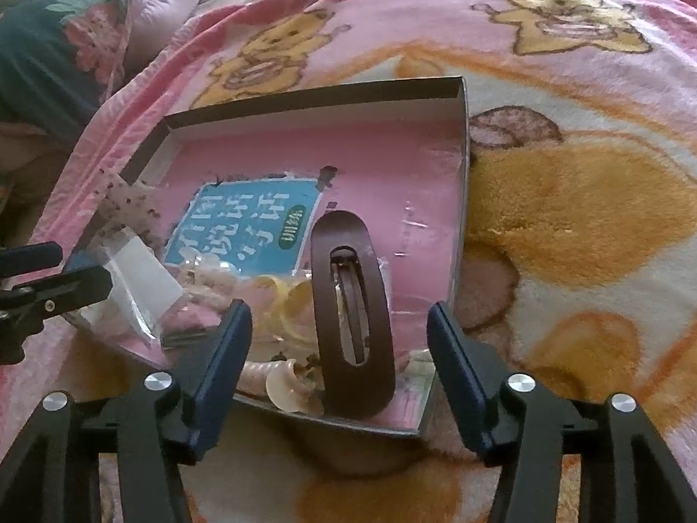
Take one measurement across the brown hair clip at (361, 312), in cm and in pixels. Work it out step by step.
Physical size ~ 3.3 cm
Edge pixels: (314, 318), (388, 309)
Size in the image = sqrt((388 - 314)**2 + (318 - 309)**2) = 75 px
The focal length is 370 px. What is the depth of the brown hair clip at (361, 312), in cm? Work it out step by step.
Distance = focal length * physical size / size in the image = 370 * 3.3 / 75 = 16.3 cm
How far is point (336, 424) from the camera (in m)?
0.130
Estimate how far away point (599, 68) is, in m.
0.255
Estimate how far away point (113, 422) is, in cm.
6.2
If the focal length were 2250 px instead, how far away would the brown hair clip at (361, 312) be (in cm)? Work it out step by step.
Distance = focal length * physical size / size in the image = 2250 * 3.3 / 75 = 99.0 cm
